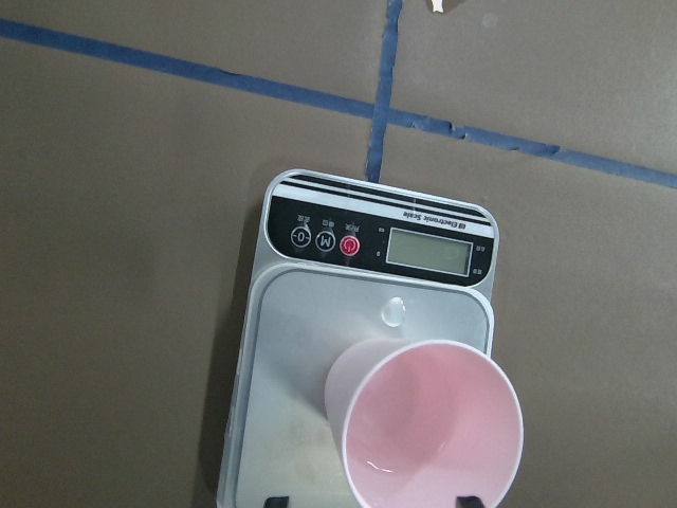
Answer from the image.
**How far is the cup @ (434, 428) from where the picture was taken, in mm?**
Maybe 293 mm.

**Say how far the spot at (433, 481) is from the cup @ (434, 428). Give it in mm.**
Roughly 30 mm in a straight line.

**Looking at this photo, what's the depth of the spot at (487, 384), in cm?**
Close to 27.3 cm.

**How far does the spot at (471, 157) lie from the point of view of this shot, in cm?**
That's 35.5 cm.

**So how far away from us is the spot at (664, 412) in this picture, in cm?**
Depth: 39.2 cm.

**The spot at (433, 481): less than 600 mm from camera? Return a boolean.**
true

